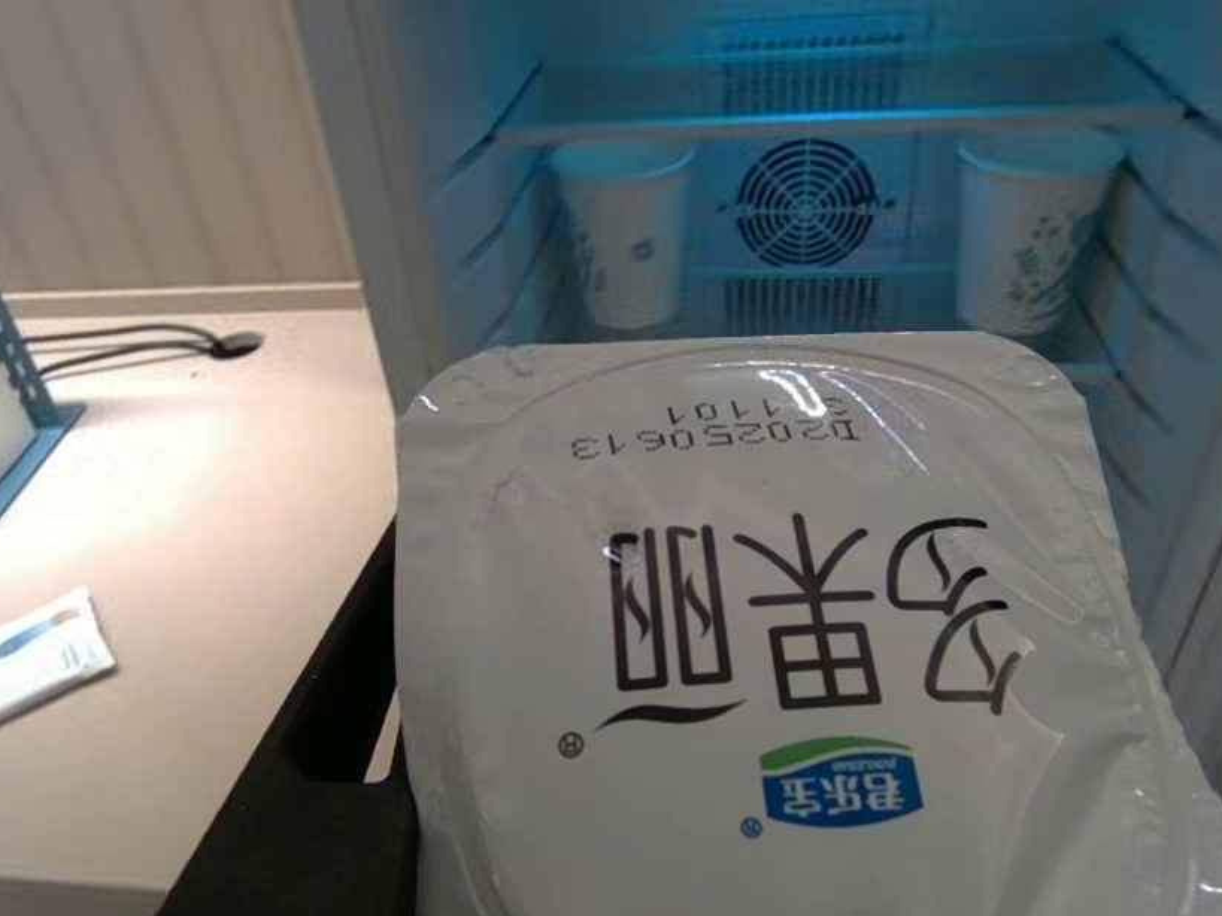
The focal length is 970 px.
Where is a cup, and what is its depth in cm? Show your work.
Position in the image: (1036, 173)
Endpoints: (960, 230), (1094, 232)
Size in the image = √((1094 − 960)² + (232 − 230)²) = 134 px
Real size ≈ 6.1 cm
Depth = focal length × real size ÷ size in the image = 970 × 6.1 ÷ 134 = 44.2 cm
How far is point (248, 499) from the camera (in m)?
0.803
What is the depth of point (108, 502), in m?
0.819
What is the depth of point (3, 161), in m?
1.015
